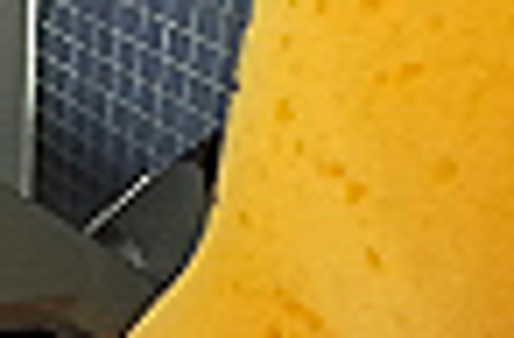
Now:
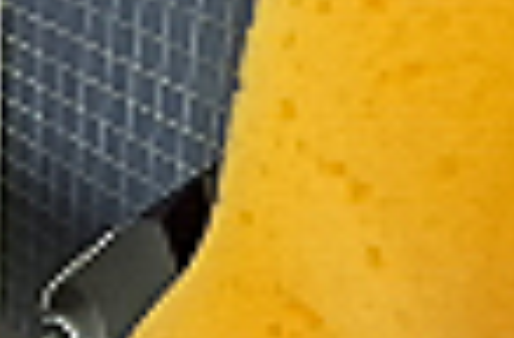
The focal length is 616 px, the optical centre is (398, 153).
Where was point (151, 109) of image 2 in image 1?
[186, 66]
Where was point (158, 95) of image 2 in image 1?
[193, 52]
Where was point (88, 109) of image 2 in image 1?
[124, 66]
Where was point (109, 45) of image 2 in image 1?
[145, 3]
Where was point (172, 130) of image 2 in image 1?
[207, 88]
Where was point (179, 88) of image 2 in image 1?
[214, 45]
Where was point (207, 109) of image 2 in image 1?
hidden
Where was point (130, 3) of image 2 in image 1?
out of view
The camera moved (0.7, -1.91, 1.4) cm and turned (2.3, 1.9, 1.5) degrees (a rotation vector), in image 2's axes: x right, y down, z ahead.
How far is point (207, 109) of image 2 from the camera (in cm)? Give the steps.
In image 1: hidden, so can't triangulate
Depth by eye ≈ 77.0 cm
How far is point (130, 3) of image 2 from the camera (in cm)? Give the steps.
In image 1: out of view, so can't triangulate
Depth by eye ≈ 79.5 cm
